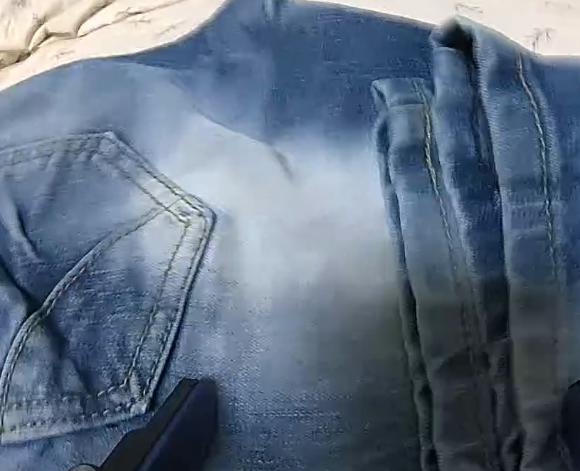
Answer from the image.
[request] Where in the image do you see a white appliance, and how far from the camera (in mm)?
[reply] This image doesn't seem to have a white appliance in it.
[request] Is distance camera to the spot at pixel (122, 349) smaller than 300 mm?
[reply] yes
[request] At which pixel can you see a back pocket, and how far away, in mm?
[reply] (66, 287), 118 mm
